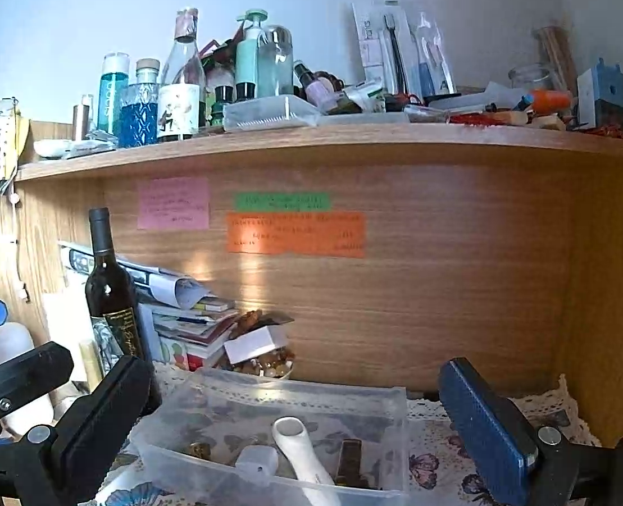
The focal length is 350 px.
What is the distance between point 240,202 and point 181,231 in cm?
11.5

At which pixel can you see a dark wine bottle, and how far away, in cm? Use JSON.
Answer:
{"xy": [112, 292], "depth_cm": 37.4}

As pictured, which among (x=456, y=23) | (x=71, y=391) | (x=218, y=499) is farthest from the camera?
(x=71, y=391)

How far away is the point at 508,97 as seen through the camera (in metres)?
0.24

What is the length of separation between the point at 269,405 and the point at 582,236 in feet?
1.59

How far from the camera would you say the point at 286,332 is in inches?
20.67

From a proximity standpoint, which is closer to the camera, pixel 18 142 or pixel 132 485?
pixel 132 485

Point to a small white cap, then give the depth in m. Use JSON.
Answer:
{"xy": [258, 461], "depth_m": 0.297}

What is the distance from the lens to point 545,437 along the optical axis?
0.06 m

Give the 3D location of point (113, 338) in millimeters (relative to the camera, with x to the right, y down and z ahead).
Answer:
(-244, 104, 372)

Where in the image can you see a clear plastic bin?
[184,460]

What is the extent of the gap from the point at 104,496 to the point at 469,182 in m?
0.57

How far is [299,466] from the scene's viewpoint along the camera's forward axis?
0.980 ft

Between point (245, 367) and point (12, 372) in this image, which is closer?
point (12, 372)

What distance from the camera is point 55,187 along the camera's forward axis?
439 millimetres

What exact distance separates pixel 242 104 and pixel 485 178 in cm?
33.4

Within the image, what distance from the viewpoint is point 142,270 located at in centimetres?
41.9

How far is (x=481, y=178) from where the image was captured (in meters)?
0.42

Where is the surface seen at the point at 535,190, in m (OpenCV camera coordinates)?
(0.309, -0.089, 0.403)

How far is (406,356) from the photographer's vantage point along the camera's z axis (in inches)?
19.21
